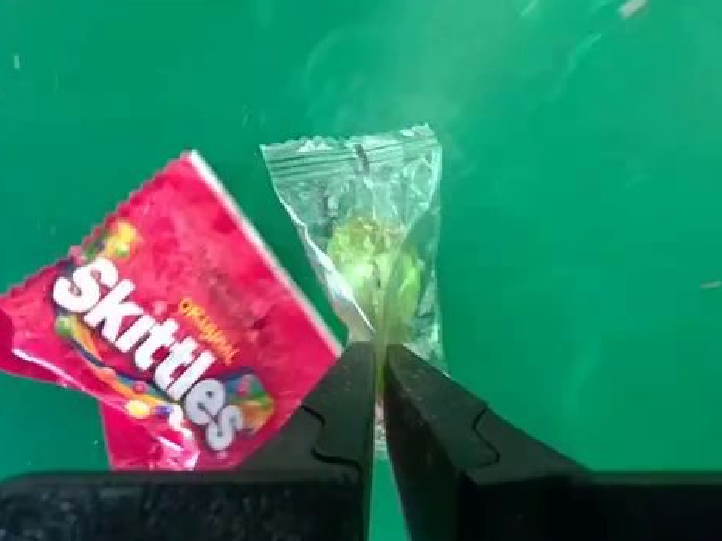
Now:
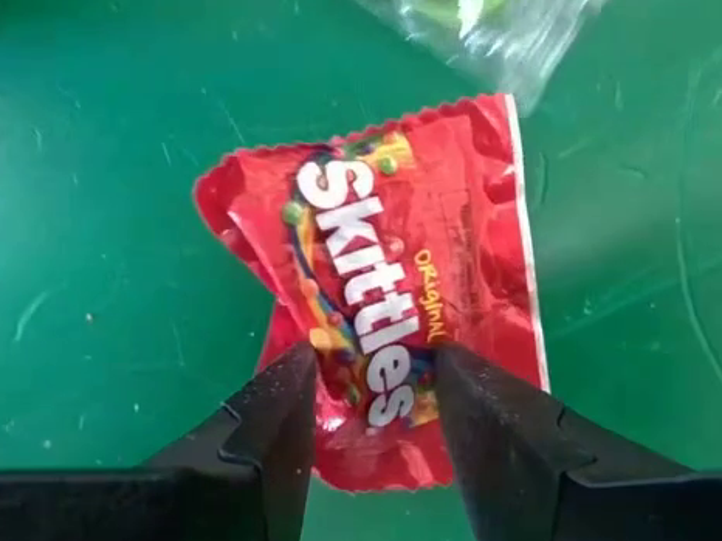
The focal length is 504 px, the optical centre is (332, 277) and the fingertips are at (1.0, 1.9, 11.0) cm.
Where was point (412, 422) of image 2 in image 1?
[252, 429]
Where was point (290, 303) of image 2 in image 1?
[99, 394]
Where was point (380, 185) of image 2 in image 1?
[123, 269]
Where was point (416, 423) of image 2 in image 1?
[256, 428]
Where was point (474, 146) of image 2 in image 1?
[185, 201]
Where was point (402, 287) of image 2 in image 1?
[180, 335]
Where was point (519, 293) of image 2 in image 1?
[282, 288]
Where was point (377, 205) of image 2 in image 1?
[128, 285]
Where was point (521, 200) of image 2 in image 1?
[243, 222]
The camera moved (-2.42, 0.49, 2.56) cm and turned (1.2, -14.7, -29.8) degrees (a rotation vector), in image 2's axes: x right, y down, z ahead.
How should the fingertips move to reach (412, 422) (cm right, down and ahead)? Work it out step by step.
Match in image 1: (252, 429)
Lens distortion: small
Without the rotation = (252, 429) rotated by (-1.2, 14.7, 29.8) degrees = (310, 410)
Shift in x = 310 - 412 = -102 px
Pixels from centre = 310 - 332 = -22 px
Depth = (focal length * move right - pixels from centre * move ahead) / shift = (504 * (-2.42) - (-22) * 2.56) / (-102) = (-1219.68 - (-56.32)) / (-102) = -1163.36 / (-102) = 11.4 cm
Right of the camera = (x - centre x) * depth / focal length = (412 - 332) * 11.4 / 504 = 1.8 cm
Down from the camera = (y - centre y) * depth / focal length = (422 - 277) * 11.4 / 504 = 3.3 cm
Offset = (right, down, depth) - fingertips = (1.8, 3.3, 11.4) - (1.0, 1.9, 11.0) = (0.8, 1.4, 0.4) cm
Would closing now pinch that exact spot? maybe
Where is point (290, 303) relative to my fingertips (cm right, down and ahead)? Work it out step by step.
Match in image 1: (99, 394)
Lens distortion: small
Without the rotation = (99, 394) rotated by (-1.2, 14.7, 29.8) degrees = (210, 305)
Shift in x = 210 - 290 = -80 px
Pixels from centre = 210 - 332 = -122 px
Depth = (focal length * move right - pixels from centre * move ahead) / shift = (504 * (-2.42) - (-122) * 2.56) / (-80) = (-1219.68 - (-312.32)) / (-80) = -907.36 / (-80) = 11.3 cm
Right of the camera = (x - centre x) * depth / focal length = (290 - 332) * 11.3 / 504 = -0.9 cm
Down from the camera = (y - centre y) * depth / focal length = (303 - 277) * 11.3 / 504 = 0.6 cm
Offset = (right, down, depth) - fingertips = (-0.9, 0.6, 11.3) - (1.0, 1.9, 11.0) = (-1.9, -1.3, 0.3) cm
Would closing now pinch that exact spot? maybe
